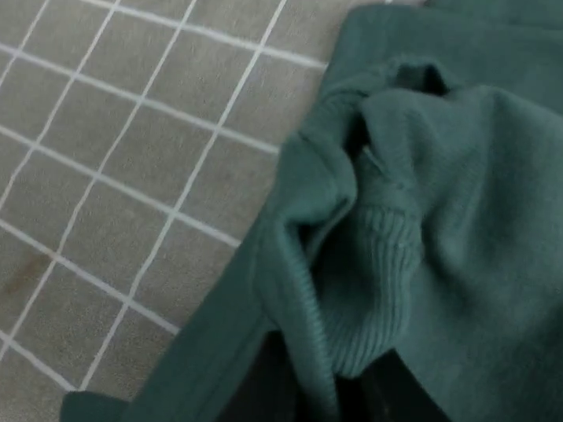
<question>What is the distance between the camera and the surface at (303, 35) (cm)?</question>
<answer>30.8 cm</answer>
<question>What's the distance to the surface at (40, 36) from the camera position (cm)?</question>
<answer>40.5 cm</answer>
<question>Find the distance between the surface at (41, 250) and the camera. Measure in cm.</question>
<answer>34.1 cm</answer>
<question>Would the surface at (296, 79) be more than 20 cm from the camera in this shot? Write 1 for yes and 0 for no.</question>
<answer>1</answer>
